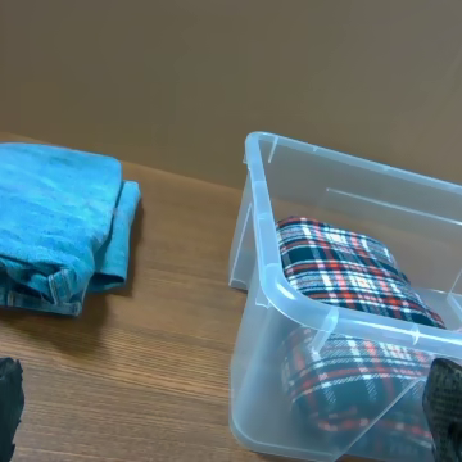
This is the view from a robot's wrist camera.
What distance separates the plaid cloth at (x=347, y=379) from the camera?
I'd estimate 227 mm.
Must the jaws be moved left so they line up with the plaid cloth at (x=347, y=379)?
no
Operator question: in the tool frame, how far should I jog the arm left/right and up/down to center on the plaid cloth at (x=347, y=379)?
Shift 66 mm to the right and 100 mm down.
